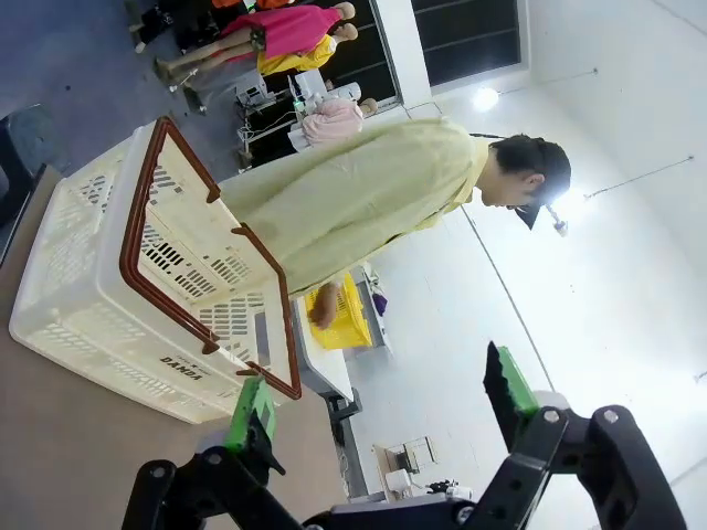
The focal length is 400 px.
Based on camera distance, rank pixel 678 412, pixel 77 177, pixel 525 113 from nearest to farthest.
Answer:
pixel 77 177 → pixel 678 412 → pixel 525 113

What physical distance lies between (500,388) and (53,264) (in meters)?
0.443

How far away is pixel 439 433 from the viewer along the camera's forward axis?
166.24 inches

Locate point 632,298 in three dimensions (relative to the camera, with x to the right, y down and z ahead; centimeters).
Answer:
(339.1, 19.2, 420.3)

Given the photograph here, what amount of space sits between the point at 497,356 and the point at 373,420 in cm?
467.0

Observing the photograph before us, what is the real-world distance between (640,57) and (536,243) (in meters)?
2.827

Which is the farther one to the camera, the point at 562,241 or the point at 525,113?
the point at 525,113

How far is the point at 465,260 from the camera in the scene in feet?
17.066

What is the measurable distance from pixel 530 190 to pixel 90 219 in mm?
986

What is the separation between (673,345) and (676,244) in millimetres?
1475

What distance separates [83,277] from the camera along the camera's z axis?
0.299 metres

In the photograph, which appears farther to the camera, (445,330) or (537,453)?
(445,330)

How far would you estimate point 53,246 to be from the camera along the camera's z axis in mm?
361

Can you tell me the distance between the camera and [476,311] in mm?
4807

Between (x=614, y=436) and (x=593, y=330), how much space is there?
4979 mm

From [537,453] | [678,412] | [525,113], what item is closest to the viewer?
[537,453]

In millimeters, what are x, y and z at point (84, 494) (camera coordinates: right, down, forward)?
(-315, 239, 329)

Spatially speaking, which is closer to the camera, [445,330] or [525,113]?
[445,330]

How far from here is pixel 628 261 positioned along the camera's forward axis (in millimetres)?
4416

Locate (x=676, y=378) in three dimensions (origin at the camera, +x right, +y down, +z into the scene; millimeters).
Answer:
(3719, 1120, 3577)

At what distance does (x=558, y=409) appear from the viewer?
3.81 inches

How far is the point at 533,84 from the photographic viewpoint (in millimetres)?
5817

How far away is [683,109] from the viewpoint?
10.057 feet
